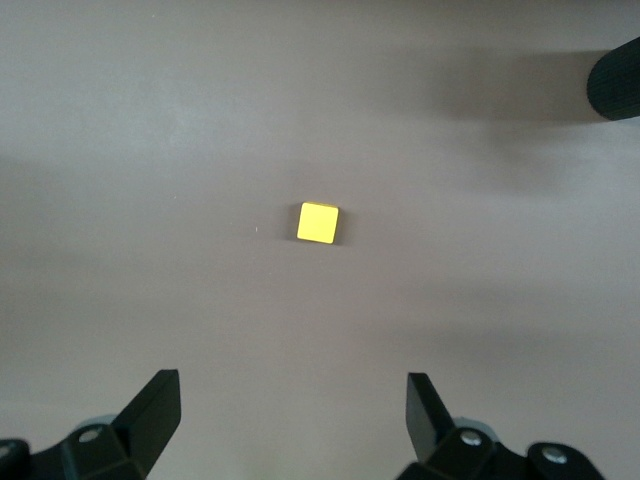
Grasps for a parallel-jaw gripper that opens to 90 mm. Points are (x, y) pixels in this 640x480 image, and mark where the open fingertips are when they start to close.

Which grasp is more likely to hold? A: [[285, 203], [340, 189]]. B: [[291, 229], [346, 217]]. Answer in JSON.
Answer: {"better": "B", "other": "slips"}

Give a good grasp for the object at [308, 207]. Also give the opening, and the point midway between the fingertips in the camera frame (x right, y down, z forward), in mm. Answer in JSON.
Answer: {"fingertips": [[295, 217], [342, 225]], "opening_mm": 70, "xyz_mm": [-5, -30, 564]}

